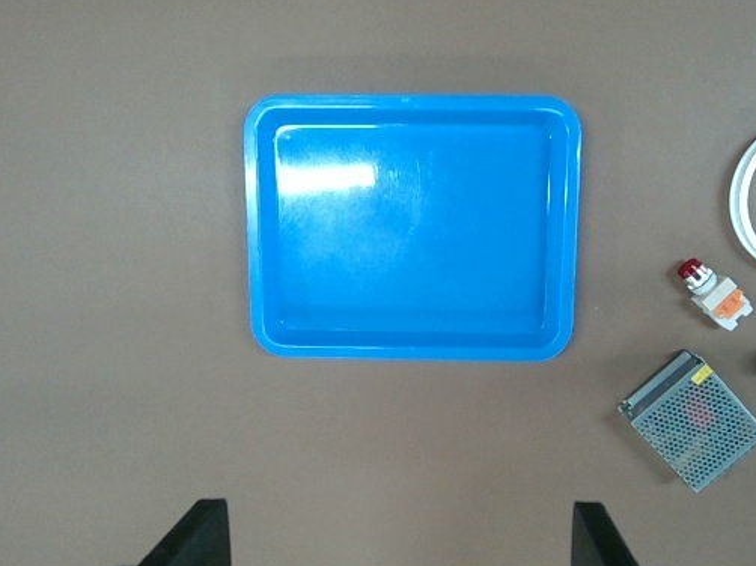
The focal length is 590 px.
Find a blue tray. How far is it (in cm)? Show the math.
Position in the image: (413, 217)
Opposite edges: (247, 223), (575, 229)
Span in the image = sqrt((575 - 247)^2 + (229 - 223)^2) = 328 px
Physical span ≈ 33.4 cm
Depth = focal length * physical span / span in the image = 590 * 33.4 / 328 = 60.1 cm
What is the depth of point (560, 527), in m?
0.670
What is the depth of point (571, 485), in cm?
66.1
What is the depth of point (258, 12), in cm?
58.2
